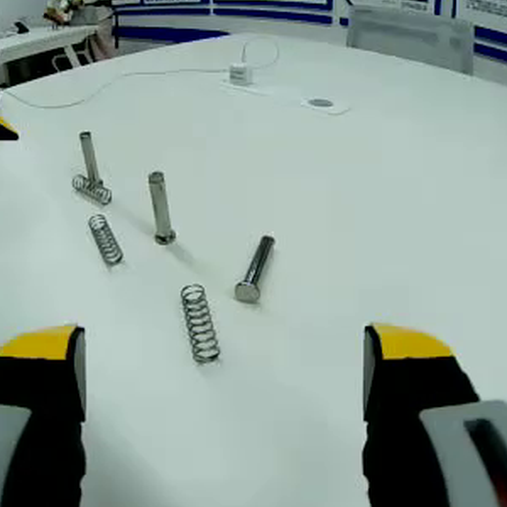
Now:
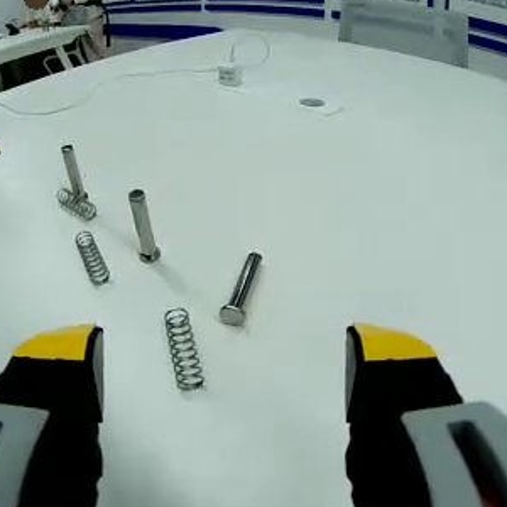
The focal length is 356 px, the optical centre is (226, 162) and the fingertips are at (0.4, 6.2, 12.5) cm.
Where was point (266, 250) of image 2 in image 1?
[278, 235]
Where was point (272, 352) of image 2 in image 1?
[286, 329]
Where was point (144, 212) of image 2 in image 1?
[162, 193]
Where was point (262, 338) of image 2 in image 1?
[276, 316]
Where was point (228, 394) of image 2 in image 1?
[242, 369]
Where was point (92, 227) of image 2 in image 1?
[106, 211]
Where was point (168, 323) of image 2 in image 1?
[184, 299]
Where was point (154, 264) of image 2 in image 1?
[169, 245]
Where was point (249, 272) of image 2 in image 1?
[262, 254]
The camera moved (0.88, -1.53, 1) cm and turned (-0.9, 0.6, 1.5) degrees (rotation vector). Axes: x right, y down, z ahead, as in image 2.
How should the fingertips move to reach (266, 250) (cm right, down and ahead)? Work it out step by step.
Match in image 1: (278, 235)
Lens distortion: too large to triangulate
Depth by eye ≈ 26.6 cm
Right of the camera ≈ 3.0 cm
Down from the camera ≈ 6.8 cm
Offset = (right, down, depth) - fingertips = (3.0, 6.8, 26.6) - (0.4, 6.2, 12.5) = (2.6, 0.6, 14.1) cm
Between the fingers? no
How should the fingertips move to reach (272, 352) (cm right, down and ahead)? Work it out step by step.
Match in image 1: (286, 329)
Lens distortion: too large to triangulate
Depth by eye ≈ 18.7 cm
Right of the camera ≈ 2.7 cm
Down from the camera ≈ 11.2 cm
Offset = (right, down, depth) - fingertips = (2.7, 11.2, 18.7) - (0.4, 6.2, 12.5) = (2.3, 5.0, 6.2) cm
Between the fingers? no
